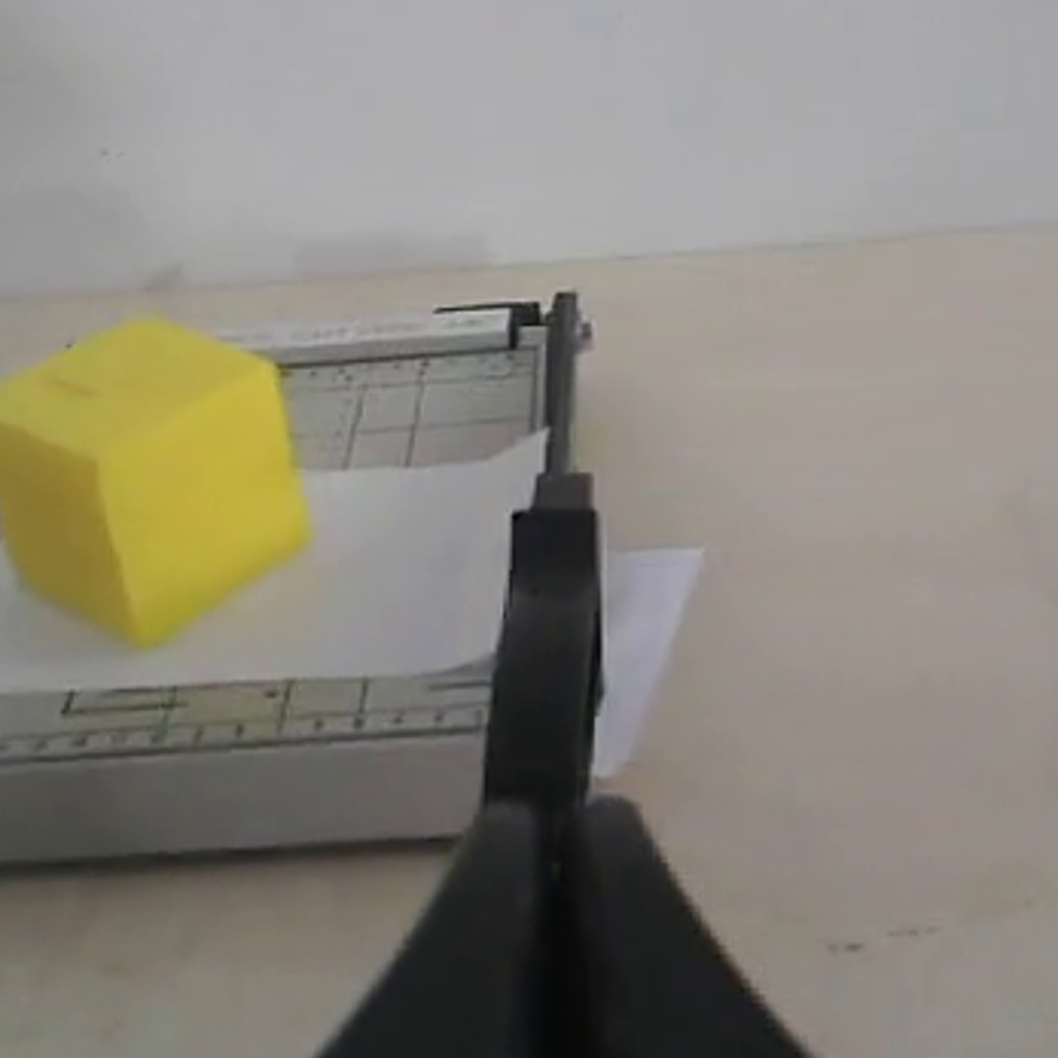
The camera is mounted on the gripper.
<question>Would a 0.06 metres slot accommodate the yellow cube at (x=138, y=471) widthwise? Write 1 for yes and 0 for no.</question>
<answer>0</answer>
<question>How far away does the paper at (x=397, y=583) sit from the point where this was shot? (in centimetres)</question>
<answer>around 42.3 centimetres</answer>
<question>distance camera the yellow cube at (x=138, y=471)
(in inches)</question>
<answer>around 15.3 inches</answer>
